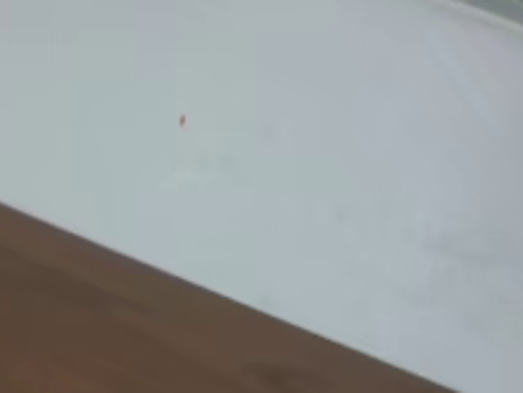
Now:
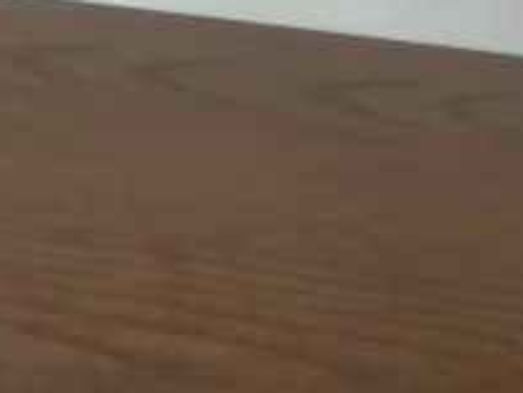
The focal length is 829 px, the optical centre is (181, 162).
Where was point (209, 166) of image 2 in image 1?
out of view
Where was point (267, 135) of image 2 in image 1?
out of view
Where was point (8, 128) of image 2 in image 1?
out of view
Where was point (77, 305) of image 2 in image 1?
out of view
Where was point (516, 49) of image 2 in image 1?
out of view
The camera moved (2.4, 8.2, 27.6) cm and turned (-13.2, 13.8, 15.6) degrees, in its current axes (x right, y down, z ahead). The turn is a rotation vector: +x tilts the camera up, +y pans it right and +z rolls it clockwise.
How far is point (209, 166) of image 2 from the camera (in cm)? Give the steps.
Match in image 1: out of view, so can't triangulate
Estimated depth ≈ 45.2 cm
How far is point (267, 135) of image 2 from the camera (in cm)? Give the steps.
Match in image 1: out of view, so can't triangulate
Estimated depth ≈ 49.2 cm
